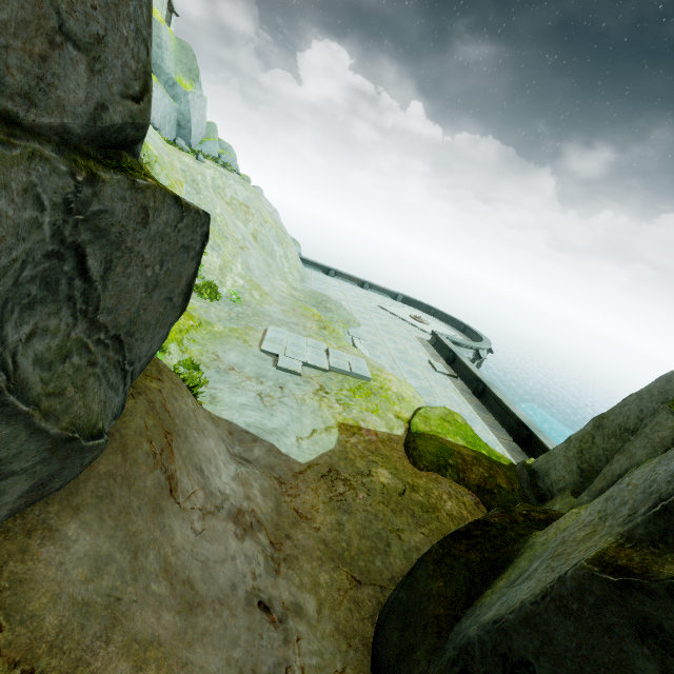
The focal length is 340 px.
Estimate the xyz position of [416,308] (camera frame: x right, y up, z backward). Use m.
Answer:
(8.22, 2.99, -34.84)

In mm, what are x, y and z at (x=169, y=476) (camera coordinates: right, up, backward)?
(-1792, -1489, -3596)

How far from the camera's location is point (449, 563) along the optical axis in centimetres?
450

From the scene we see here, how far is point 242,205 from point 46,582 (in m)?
23.6

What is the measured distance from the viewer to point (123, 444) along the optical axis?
3205mm

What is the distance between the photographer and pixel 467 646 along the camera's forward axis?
331 cm

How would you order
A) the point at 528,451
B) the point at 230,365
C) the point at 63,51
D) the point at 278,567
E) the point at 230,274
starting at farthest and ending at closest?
the point at 230,274 > the point at 528,451 > the point at 230,365 > the point at 278,567 > the point at 63,51

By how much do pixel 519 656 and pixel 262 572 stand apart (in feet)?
9.55

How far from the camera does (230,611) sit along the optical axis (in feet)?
11.7

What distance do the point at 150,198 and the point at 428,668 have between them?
16.9ft

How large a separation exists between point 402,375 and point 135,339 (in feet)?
45.9

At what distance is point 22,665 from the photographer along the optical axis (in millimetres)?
1995

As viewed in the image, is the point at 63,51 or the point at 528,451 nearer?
the point at 63,51

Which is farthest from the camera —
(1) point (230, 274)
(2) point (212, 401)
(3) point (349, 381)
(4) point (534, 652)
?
(1) point (230, 274)

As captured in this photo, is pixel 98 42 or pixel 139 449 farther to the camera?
pixel 139 449

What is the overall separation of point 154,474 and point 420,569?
3655 millimetres

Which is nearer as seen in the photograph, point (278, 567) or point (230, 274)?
point (278, 567)

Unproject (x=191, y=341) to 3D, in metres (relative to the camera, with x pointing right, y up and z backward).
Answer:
(-4.26, -0.14, -9.84)

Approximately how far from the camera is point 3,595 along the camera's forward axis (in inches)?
82.0

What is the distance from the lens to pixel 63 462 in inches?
79.5

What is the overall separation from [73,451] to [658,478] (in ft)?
15.8

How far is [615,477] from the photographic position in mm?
6301

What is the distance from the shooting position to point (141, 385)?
12.6 feet
